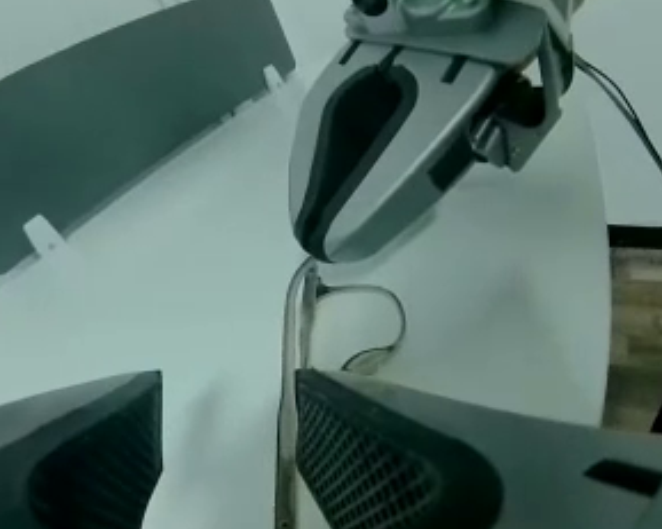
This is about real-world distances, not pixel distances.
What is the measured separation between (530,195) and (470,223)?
0.043 m

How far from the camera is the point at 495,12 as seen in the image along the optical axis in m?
0.121

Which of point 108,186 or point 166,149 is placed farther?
point 166,149

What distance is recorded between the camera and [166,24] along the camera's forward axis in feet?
1.591

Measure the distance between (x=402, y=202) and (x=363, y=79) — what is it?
0.233 ft

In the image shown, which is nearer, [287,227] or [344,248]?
[344,248]

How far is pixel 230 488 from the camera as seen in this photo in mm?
130

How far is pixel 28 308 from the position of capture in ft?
0.975

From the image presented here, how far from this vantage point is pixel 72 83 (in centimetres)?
37.7

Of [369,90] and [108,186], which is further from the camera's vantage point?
[108,186]

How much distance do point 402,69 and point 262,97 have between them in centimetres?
67.0

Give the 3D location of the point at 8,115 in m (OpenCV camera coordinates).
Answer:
(-0.436, -0.197, 0.311)

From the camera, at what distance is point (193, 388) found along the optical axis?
17.5 centimetres

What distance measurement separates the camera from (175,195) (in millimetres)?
413

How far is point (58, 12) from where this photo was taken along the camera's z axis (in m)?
0.408

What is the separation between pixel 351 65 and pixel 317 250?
10.1cm

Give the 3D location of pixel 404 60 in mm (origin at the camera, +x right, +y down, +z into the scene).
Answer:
(39, -94, 150)

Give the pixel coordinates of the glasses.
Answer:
[289, 404]
